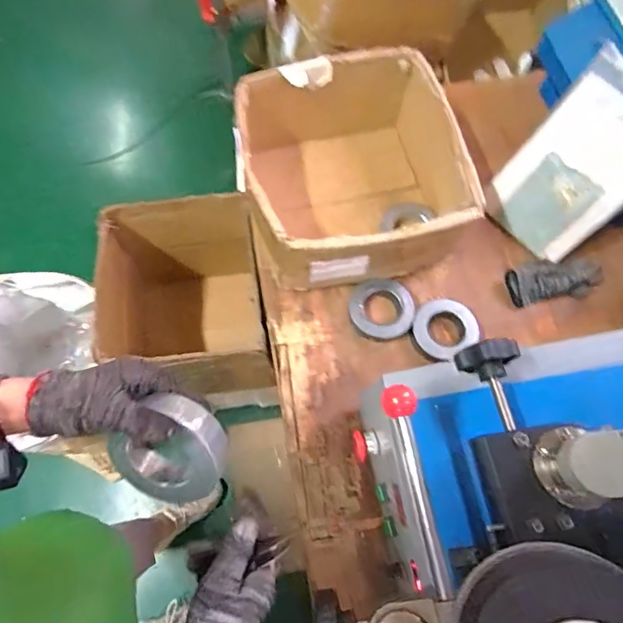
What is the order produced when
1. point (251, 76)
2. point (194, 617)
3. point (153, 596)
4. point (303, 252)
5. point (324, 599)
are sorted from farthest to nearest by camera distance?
point (153, 596), point (251, 76), point (303, 252), point (324, 599), point (194, 617)

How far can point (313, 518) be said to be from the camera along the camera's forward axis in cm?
66.7

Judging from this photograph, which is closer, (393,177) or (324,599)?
(324,599)

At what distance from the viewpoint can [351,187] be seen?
2.843 feet

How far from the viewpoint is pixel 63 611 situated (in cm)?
54.4

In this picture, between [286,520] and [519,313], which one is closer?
[519,313]

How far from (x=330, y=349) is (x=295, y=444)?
6.46 inches

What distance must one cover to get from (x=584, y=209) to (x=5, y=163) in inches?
75.64

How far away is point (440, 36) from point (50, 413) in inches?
37.96

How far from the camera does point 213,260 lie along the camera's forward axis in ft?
3.404

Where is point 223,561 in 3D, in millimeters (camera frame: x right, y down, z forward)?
(-71, 198, 355)

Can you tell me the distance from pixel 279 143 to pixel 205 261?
32.7 cm

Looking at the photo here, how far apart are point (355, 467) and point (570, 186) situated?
22.24 inches

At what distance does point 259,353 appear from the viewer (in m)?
0.766

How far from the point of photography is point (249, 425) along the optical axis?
1.281 m

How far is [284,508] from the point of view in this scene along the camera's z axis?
1.163 meters

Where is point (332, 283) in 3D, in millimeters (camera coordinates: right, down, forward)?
(33, -46, 771)

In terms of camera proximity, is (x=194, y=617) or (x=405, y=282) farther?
(x=405, y=282)

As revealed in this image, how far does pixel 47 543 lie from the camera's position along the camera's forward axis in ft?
2.047

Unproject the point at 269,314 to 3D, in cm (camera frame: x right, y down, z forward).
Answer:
(-7.6, 0.5, 78.8)

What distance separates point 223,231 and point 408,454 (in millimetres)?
640

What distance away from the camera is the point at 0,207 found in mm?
1612

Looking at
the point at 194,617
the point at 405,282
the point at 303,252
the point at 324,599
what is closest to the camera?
the point at 194,617
